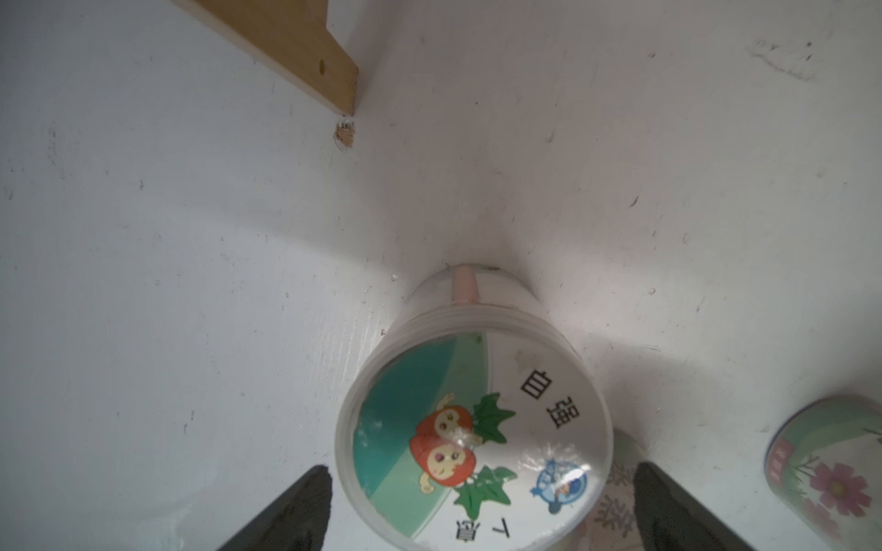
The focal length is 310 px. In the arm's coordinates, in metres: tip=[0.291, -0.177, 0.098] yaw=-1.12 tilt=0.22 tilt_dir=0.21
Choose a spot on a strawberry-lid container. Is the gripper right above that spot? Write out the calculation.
Strawberry-lid container: pixel (472, 428)
Going straight down, the gripper lands at: (469, 471)
Error right in the image ≈ 0.000 m
Error up in the image ≈ 0.017 m
Image right, in the arm's axes = (cos(yaw), sin(yaw)) = (cos(-1.12), sin(-1.12)) = (0.436, -0.900)
Image up, in the arm's axes = (-sin(yaw), cos(yaw)) = (0.900, 0.436)
Move = error right · image right + error up · image up = 0.000 · (0.436, -0.900) + 0.017 · (0.900, 0.436) = (0.015, 0.007) m
New position = tip + move = (0.291, -0.177) + (0.015, 0.007) = (0.306, -0.170) m
Length of the move = √(0.015² + 0.007²) = 0.017 m
Lined up (within 0.02 m)? 0.017 < 0.02, so yes
